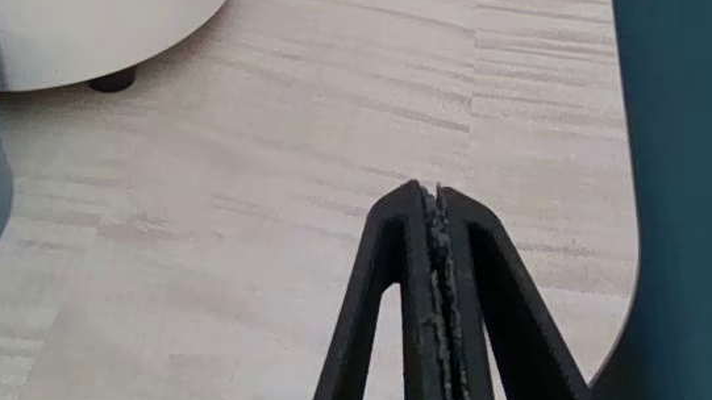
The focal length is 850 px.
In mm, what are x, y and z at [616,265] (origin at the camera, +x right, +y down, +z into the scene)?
(93, 23, 301)

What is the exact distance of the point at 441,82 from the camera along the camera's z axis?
36.8 centimetres

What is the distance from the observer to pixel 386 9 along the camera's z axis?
403 mm

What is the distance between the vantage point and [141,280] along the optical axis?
0.283 metres

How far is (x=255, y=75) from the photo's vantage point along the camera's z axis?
36.5 centimetres

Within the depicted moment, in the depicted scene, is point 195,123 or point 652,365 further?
point 652,365

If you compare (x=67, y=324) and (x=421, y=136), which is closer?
(x=67, y=324)

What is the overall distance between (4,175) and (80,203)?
28 millimetres

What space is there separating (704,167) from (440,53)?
18.98 inches

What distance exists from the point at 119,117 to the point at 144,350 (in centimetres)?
11.6

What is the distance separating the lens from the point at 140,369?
0.258 meters

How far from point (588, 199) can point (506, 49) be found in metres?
0.095

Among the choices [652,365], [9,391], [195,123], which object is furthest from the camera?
[652,365]

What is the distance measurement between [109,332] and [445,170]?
0.139 metres

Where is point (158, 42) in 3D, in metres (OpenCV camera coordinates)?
(-0.081, -0.065, 0.352)

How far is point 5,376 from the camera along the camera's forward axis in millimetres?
253

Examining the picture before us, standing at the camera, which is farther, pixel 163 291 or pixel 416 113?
pixel 416 113

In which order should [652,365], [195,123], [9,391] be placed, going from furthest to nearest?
1. [652,365]
2. [195,123]
3. [9,391]

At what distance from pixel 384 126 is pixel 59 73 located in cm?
13.0

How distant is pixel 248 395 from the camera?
0.832ft

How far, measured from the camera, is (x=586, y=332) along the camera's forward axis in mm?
279

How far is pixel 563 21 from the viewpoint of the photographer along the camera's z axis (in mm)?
404

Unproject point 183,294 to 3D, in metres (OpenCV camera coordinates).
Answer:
(-0.057, 0.031, 0.280)
